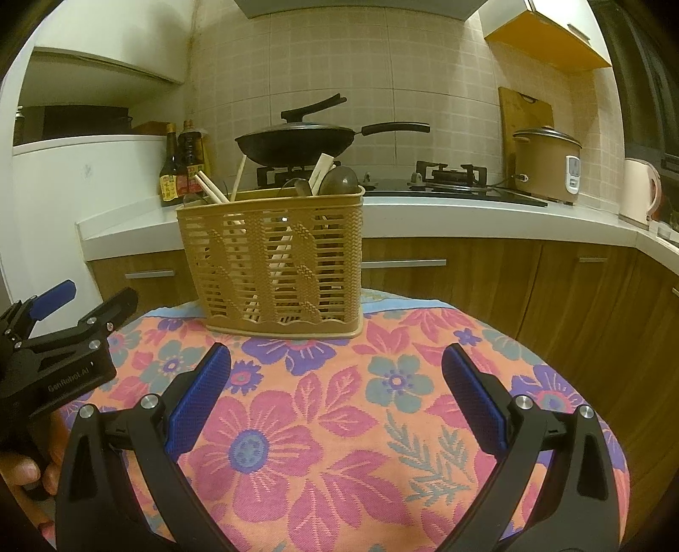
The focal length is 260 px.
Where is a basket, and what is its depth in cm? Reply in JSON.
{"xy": [274, 261], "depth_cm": 23.2}
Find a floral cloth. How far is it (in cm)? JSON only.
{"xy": [329, 445], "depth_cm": 15.6}
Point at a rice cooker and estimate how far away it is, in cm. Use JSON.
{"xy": [536, 158], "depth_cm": 58.8}
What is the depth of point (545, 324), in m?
0.475
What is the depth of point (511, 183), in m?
0.808
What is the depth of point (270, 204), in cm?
20.8
